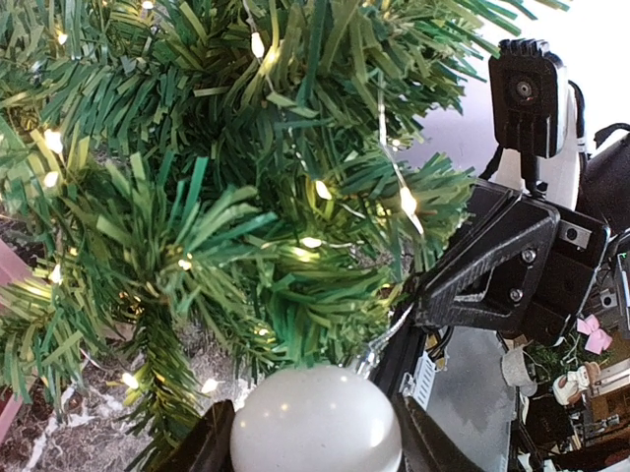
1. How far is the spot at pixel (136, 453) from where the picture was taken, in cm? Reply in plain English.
In this image, the depth of the spot at pixel (136, 453) is roughly 18.4 cm.
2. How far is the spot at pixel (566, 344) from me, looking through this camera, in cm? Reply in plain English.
Looking through the camera, the spot at pixel (566, 344) is about 57.4 cm away.
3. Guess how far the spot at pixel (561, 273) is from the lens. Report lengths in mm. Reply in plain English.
The spot at pixel (561, 273) sits 136 mm from the camera.
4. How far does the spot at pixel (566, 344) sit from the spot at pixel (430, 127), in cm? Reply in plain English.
The estimated distance from the spot at pixel (566, 344) to the spot at pixel (430, 127) is 57.5 cm.
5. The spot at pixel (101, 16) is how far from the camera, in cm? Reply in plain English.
The camera is separated from the spot at pixel (101, 16) by 7.1 cm.
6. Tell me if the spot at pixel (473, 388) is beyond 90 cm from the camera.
no
